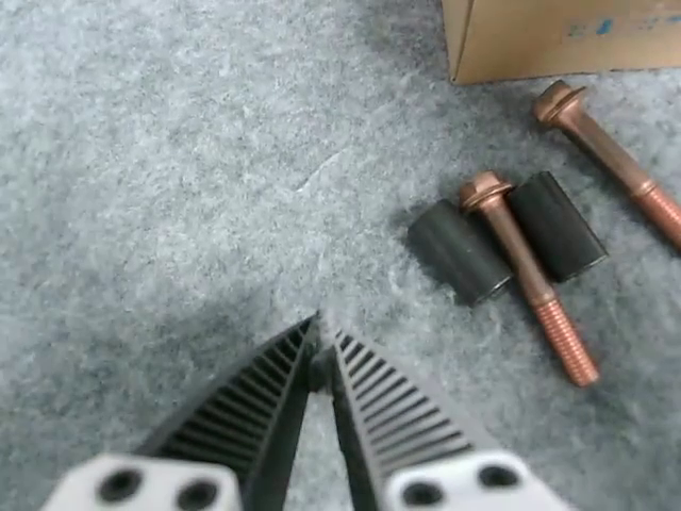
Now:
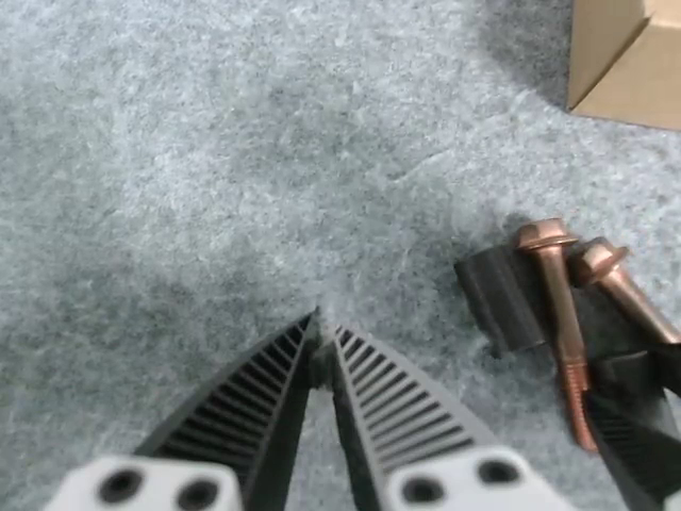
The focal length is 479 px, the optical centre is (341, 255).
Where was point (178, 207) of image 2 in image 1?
[100, 264]
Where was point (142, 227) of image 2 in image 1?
[70, 292]
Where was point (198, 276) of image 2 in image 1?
[130, 326]
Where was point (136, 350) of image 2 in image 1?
[85, 410]
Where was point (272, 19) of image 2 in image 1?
[159, 67]
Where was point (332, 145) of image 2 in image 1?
[235, 171]
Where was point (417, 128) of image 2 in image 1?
[312, 135]
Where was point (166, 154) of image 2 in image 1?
[81, 218]
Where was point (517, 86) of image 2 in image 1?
[400, 71]
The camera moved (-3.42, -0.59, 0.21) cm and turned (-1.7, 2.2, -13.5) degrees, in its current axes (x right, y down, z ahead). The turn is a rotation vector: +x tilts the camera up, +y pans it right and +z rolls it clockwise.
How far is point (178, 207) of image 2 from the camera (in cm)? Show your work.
Match in image 1: (100, 264)
Lens distortion: small
Corrected for the turn = (100, 264) rotated by (1.7, -2.2, 13.5) degrees = (83, 190)
Parallax in x = 83 − 178 = -95 px
Pixels from centre = 83 − 341 = -258 px
Depth = (focal length × move right − pixels from centre × move ahead) ÷ parallax = (479 × (-3.42) − (-258) × 0.21) ÷ (-95) = (-1638.18 − (-54.18)) ÷ (-95) = -1584 ÷ (-95) = 16.7 cm
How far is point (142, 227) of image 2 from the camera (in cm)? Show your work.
Match in image 1: (70, 292)
Lens distortion: small
Corrected for the turn = (70, 292) rotated by (1.7, -2.2, 13.5) degrees = (46, 211)
Parallax in x = 46 − 142 = -96 px
Pixels from centre = 46 − 341 = -295 px
Depth = (focal length × move right − pixels from centre × move ahead) ÷ parallax = (479 × (-3.42) − (-295) × 0.21) ÷ (-96) = (-1638.18 − (-61.95)) ÷ (-96) = -1576.23 ÷ (-96) = 16.4 cm
